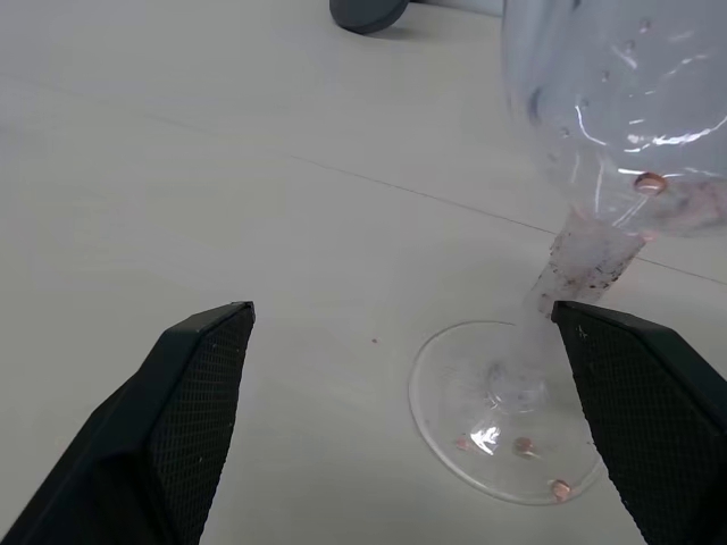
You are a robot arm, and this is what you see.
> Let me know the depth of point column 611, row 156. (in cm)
Roughly 9.3 cm from the viewpoint.
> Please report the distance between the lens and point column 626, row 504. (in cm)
About 7.8 cm from the camera.
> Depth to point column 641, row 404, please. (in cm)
That's 7.0 cm.
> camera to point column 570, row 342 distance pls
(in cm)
Estimated at 9.7 cm.
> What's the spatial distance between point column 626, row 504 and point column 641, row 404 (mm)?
About 21 mm, straight-line.
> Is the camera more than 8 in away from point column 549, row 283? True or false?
false
